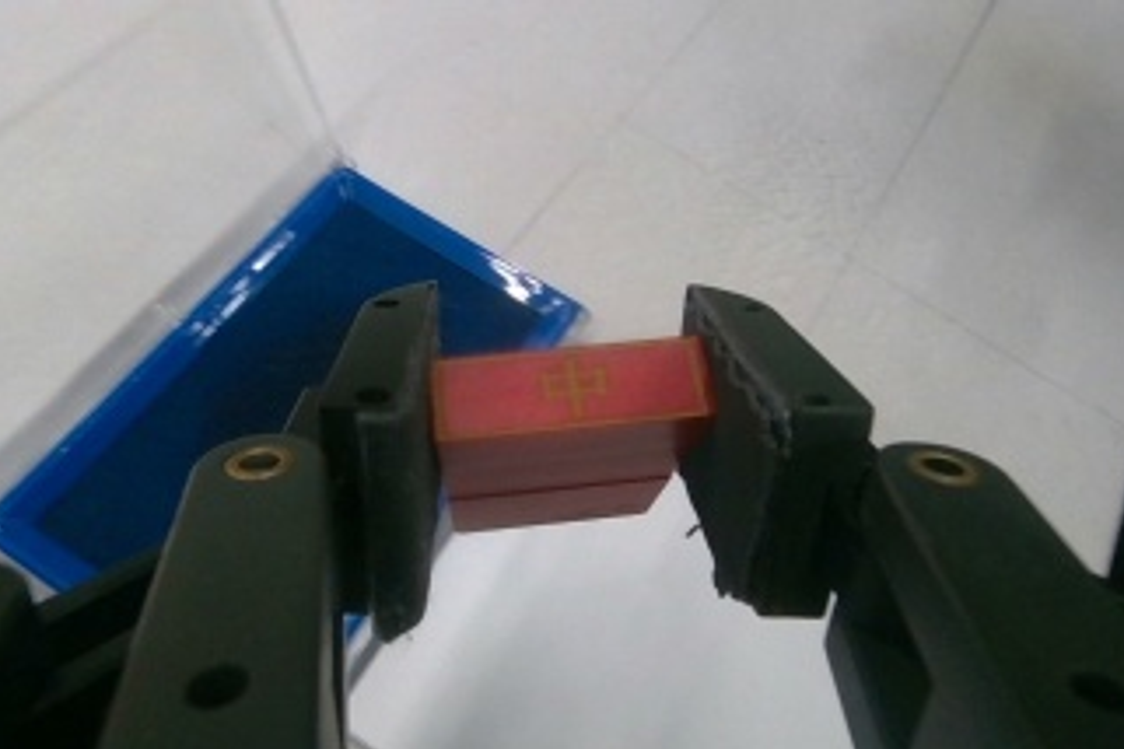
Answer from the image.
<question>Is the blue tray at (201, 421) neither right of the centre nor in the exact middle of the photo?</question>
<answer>yes</answer>
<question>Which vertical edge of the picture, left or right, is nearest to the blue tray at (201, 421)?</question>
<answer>left</answer>
